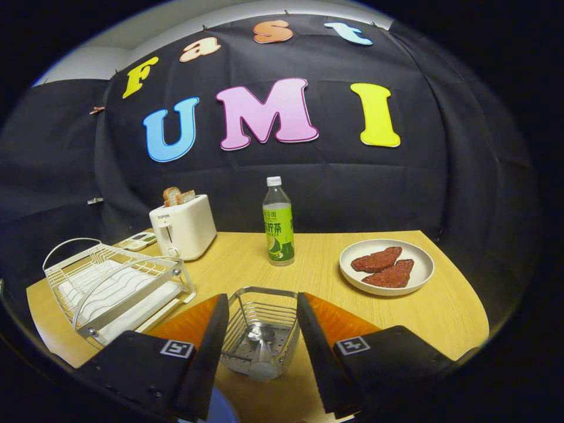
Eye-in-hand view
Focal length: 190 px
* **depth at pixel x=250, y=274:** 15.5 in
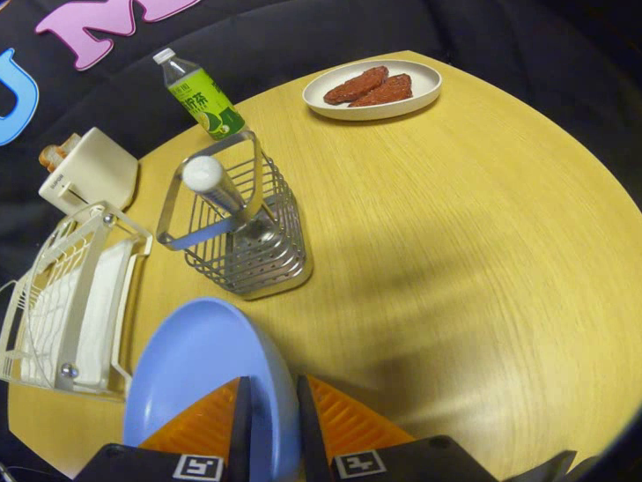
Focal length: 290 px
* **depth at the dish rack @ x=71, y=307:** 7.3 in
